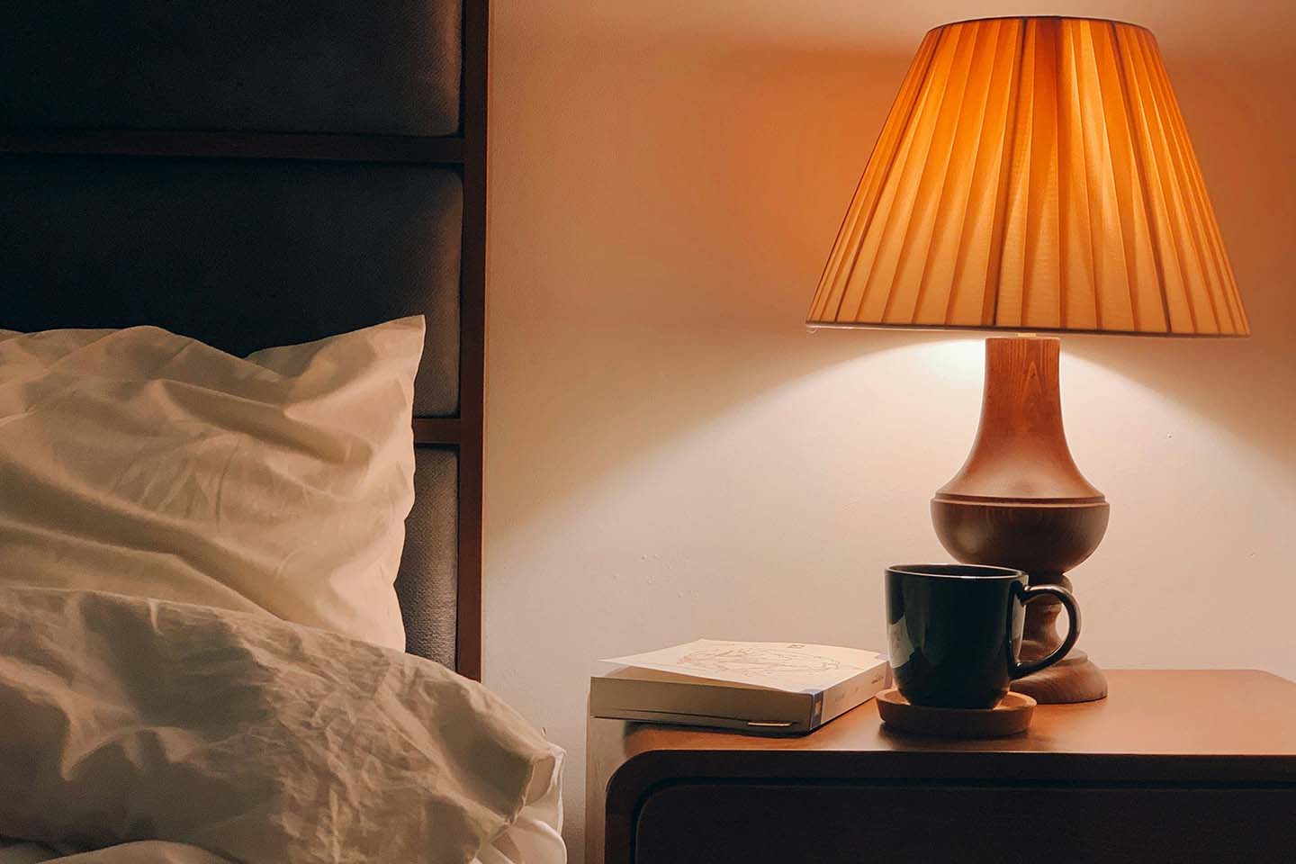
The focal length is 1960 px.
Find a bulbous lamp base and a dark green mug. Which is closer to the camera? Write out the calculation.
Bulbous lamp base: pixel (1025, 503), depth ~ 132.3 cm
Dark green mug: pixel (963, 631), depth ~ 119.7 cm
Depths: 119.7 < 132.3
Answer: dark green mug
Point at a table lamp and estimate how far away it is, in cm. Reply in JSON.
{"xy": [1030, 256], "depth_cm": 128.1}
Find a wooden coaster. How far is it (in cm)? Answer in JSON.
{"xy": [957, 718], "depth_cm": 120.6}
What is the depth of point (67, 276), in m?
1.39
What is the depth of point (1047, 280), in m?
1.27
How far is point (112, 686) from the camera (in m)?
1.03
